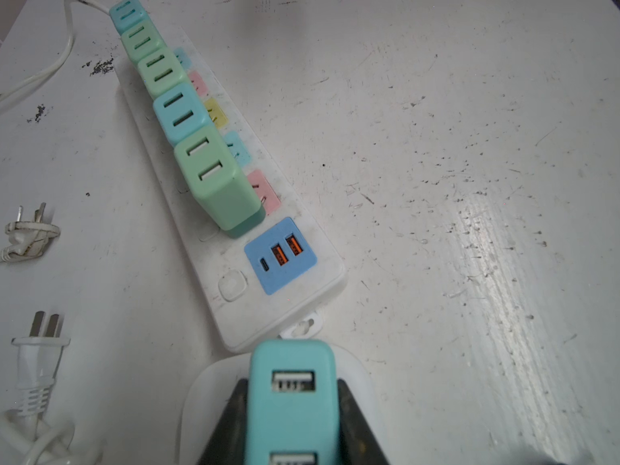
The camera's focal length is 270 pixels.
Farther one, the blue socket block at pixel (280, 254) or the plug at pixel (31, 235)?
The plug lies farther out.
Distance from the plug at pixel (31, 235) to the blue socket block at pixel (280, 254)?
The distance is about 21.3 cm.
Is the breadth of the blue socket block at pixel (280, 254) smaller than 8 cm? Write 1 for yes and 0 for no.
1
